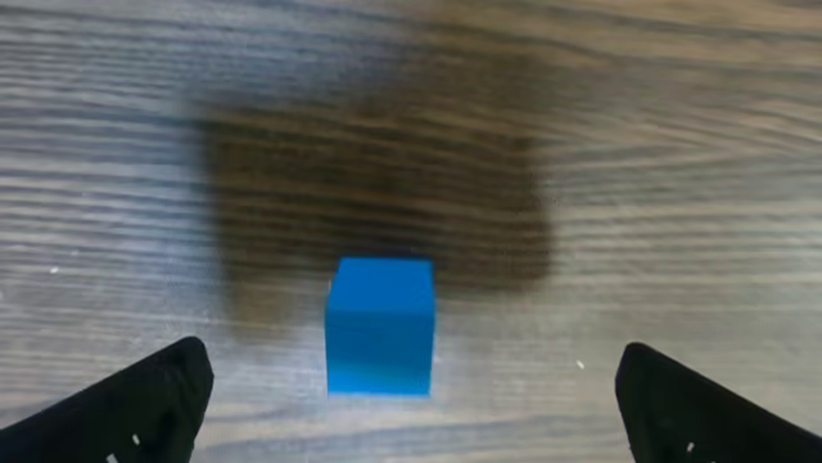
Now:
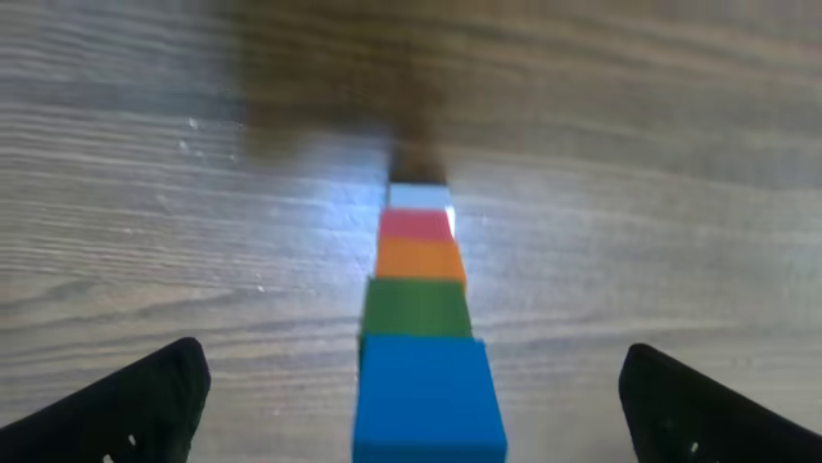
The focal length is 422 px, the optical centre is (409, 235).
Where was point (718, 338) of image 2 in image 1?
[502, 437]
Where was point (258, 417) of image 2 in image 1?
out of view
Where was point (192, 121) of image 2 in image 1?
out of view
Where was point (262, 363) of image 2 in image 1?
out of view
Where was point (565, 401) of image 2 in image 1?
out of view
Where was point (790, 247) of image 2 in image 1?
[572, 299]
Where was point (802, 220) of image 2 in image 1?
[578, 256]
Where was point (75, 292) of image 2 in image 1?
out of view
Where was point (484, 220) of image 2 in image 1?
[57, 269]
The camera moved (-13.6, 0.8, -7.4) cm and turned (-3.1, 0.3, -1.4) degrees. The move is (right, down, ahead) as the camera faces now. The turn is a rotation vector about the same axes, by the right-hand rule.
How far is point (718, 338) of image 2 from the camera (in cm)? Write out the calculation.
Match in image 1: (502, 437)
Lens distortion: small
Without the rotation = (502, 437) rotated by (3.1, -0.3, 1.4) degrees = (493, 412)
Shift in x = 493 - 718 = -225 px
Pixels from centre = 493 - 409 = 84 px
Depth = (focal length * move right - pixels from centre * move ahead) / shift = (422 * (-13.6) - 84 * (-7.4)) / (-225) = (-5739.2 - (-621.6)) / (-225) = -5117.6 / (-225) = 22.7 cm
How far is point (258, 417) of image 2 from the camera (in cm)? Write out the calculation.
Match in image 1: out of view, so can't triangulate
Estimated depth ≈ 24.1 cm
